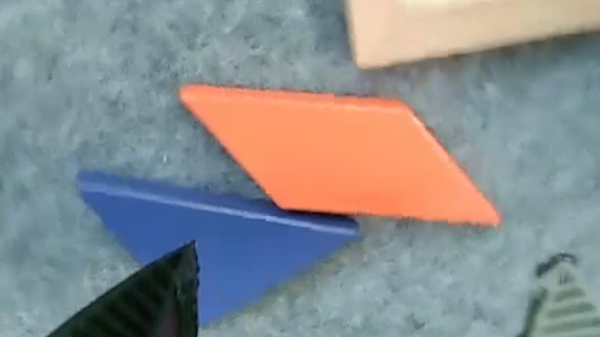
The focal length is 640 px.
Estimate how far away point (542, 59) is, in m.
0.14
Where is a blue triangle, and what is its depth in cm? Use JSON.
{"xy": [253, 245], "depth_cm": 14.7}
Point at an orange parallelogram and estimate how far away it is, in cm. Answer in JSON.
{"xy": [323, 152], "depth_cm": 13.8}
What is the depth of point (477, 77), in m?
0.14
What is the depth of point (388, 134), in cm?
13.6
